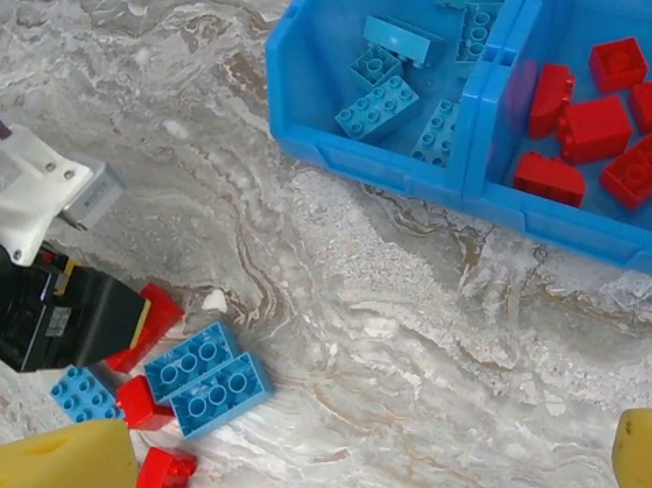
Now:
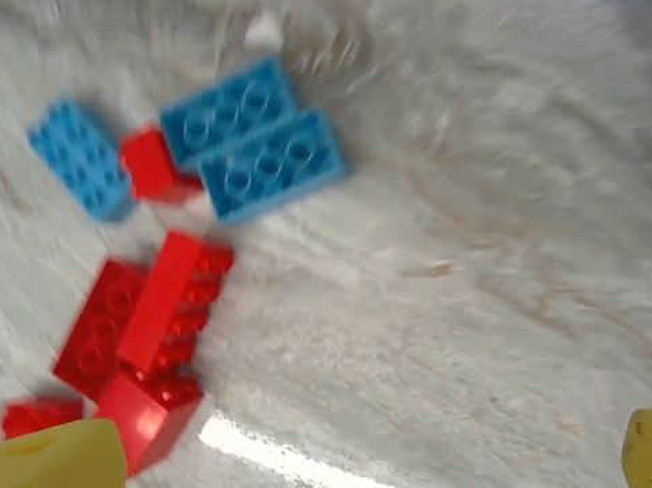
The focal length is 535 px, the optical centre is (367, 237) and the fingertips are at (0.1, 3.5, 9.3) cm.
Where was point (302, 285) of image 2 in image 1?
[245, 479]
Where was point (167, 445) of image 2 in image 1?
out of view
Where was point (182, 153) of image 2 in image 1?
[159, 392]
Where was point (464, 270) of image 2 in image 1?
[356, 452]
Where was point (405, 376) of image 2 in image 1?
out of view
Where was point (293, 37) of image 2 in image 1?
[233, 305]
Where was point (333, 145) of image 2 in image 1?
[261, 374]
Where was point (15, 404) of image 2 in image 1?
out of view
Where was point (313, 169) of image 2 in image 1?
[248, 393]
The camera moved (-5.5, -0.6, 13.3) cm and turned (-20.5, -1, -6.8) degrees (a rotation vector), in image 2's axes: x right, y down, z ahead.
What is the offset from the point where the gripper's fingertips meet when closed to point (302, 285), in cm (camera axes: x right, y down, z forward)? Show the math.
Match in image 1: (245, 479)
Lens distortion: small
Without the rotation = (245, 479) rotated by (20.5, 1, 6.8) degrees = (250, 259)
Disparity in x = 250 - 302 = -52 px
Pixels from centre = 250 - 367 = -117 px
Depth = (focal length * move right - pixels from centre * move ahead) / disparity = (535 * (-5.5) - (-117) * 13.3) / (-52) = (-2942.5 - (-1556.1)) / (-52) = -1386.4 / (-52) = 26.7 cm
Right of the camera = (x - centre x) * depth / focal length = (302 - 367) * 26.7 / 535 = -3.2 cm
Down from the camera = (y - centre y) * depth / focal length = (285 - 237) * 26.7 / 535 = 2.4 cm
From the fingertips = (right, down, depth) - fingertips = (-3.2, 2.4, 26.7) - (0.1, 3.5, 9.3) = (-3.3, -1.1, 17.4) cm
Is that point where the fingertips would close? no
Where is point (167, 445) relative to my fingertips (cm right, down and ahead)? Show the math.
Match in image 1: out of view, so can't triangulate
Depth by eye ~ 25.6 cm
Right of the camera = (x - centre x) * depth / focal length = (167 - 367) * 25.6 / 535 = -9.6 cm
Down from the camera = (y - centre y) * depth / focal length = (445 - 237) * 25.6 / 535 = 10.0 cm
From the fingertips = (right, down, depth) - fingertips = (-9.6, 10.0, 25.6) - (0.1, 3.5, 9.3) = (-9.7, 6.5, 16.3) cm
Is that point where the fingertips would close? no
